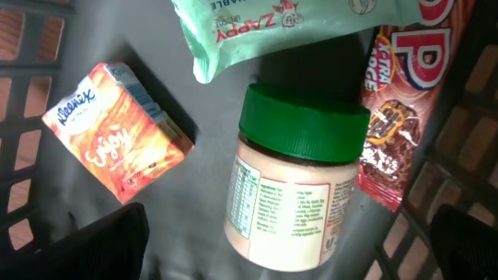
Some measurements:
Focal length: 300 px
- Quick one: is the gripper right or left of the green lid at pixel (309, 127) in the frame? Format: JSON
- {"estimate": "left"}
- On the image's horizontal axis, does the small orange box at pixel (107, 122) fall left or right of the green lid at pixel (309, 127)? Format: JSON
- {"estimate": "left"}
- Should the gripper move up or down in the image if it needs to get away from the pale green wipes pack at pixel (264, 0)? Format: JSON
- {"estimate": "down"}
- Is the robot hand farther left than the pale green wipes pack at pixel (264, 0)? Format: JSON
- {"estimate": false}
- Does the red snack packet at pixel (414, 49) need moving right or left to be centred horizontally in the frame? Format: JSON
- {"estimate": "left"}
